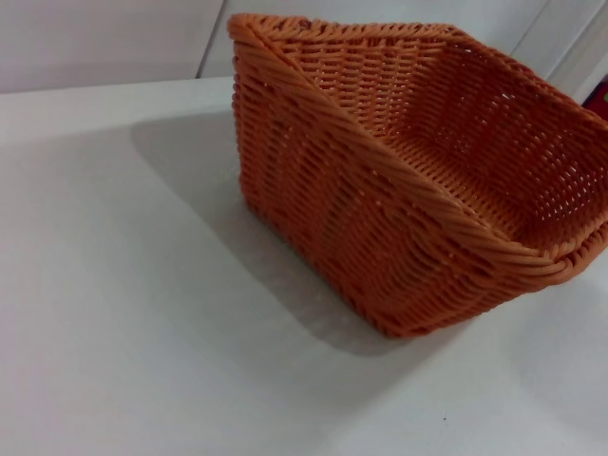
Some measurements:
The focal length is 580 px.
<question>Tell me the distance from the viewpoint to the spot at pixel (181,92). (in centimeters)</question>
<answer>39.8</answer>
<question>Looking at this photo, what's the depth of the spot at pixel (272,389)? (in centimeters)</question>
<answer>24.0</answer>
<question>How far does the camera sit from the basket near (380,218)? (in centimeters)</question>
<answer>24.6</answer>
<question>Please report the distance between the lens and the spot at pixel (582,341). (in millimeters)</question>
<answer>370</answer>
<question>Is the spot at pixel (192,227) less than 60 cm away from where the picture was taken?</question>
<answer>Yes.</answer>
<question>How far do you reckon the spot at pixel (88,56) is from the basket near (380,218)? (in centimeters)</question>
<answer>20.9</answer>
